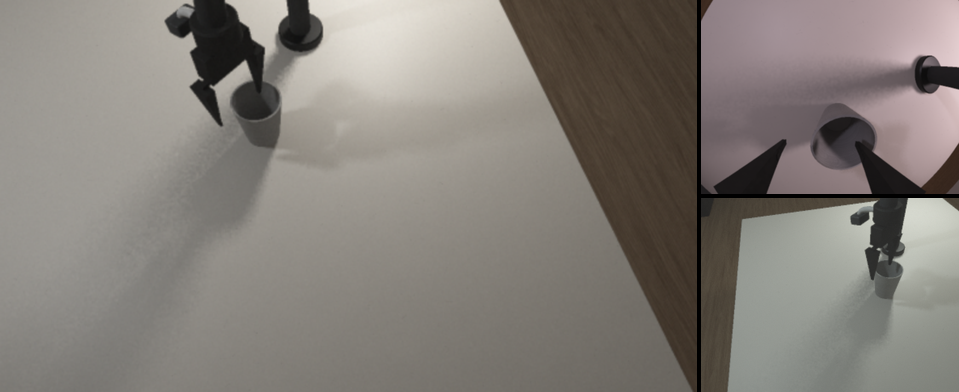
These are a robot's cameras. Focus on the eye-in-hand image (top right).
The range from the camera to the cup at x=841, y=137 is 0.227 m.
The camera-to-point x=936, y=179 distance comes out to 1.273 m.
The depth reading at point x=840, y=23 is 0.209 m.
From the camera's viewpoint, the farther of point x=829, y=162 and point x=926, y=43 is point x=926, y=43.
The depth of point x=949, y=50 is 0.226 m.
